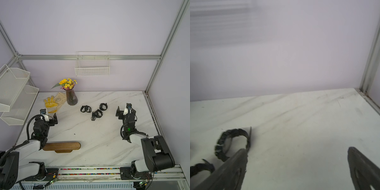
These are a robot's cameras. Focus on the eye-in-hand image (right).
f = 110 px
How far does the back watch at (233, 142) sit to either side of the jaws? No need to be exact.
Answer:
Left by 17 cm
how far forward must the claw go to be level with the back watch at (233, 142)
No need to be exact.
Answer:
14 cm
